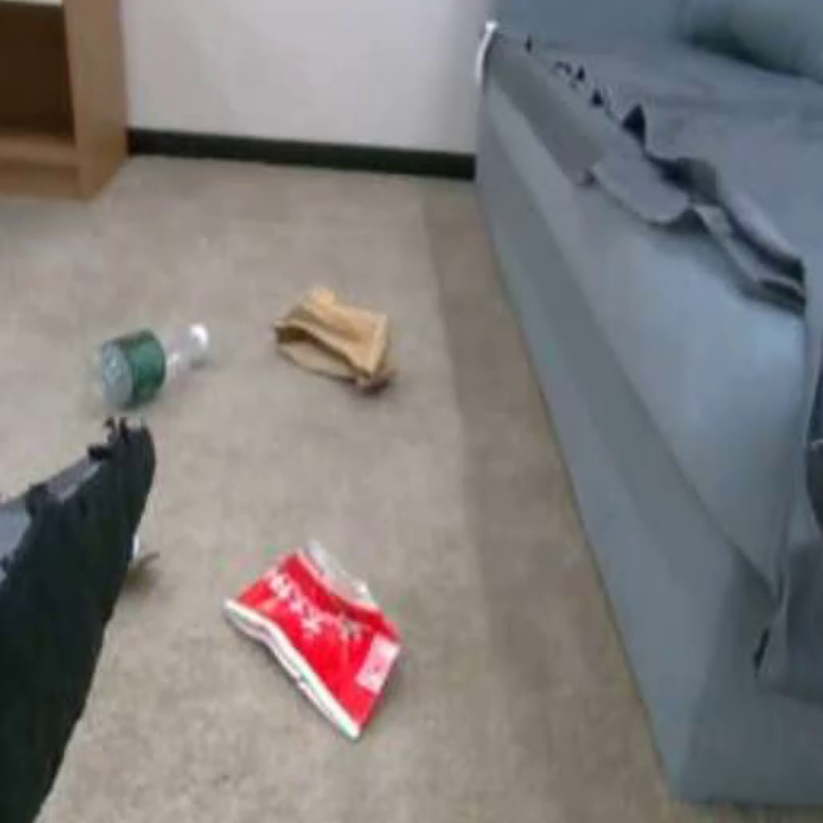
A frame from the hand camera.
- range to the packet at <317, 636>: 686 mm.
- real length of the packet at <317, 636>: 154 mm.
